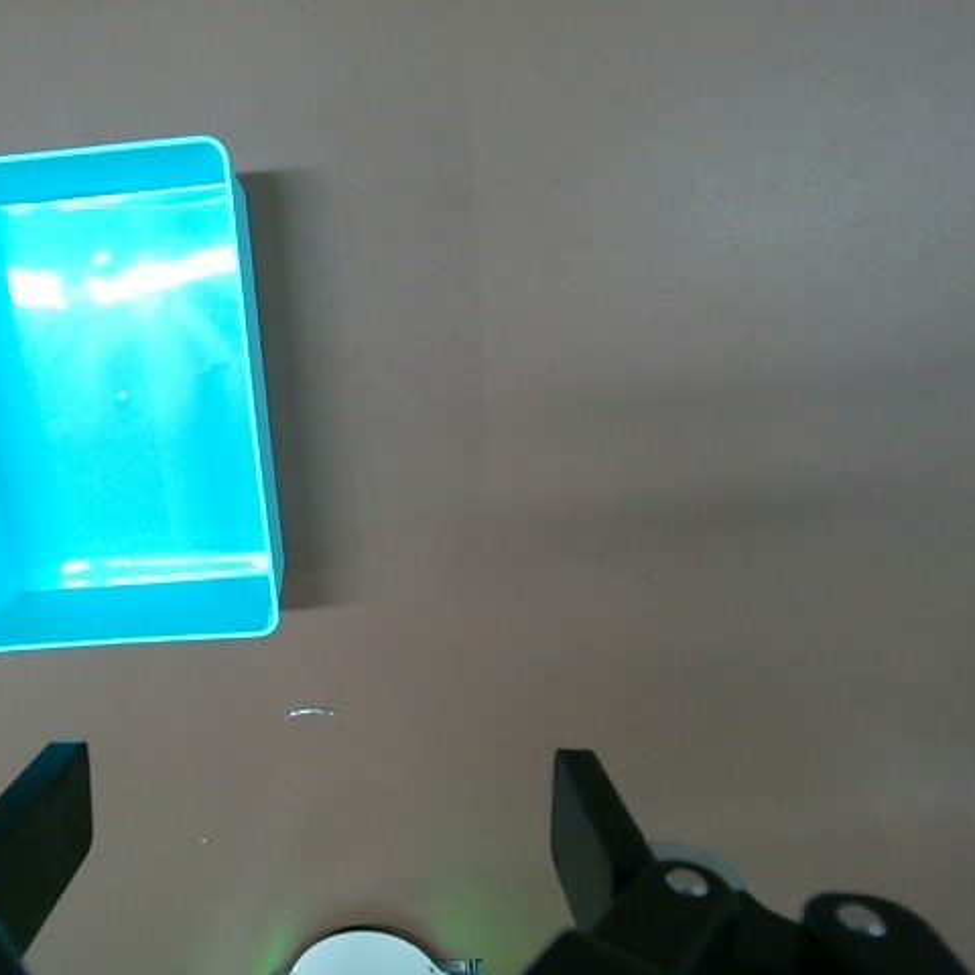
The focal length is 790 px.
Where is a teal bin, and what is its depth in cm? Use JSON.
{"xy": [61, 295], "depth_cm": 59.0}
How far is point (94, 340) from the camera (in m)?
0.597
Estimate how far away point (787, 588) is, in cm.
62.8
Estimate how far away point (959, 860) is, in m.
0.679
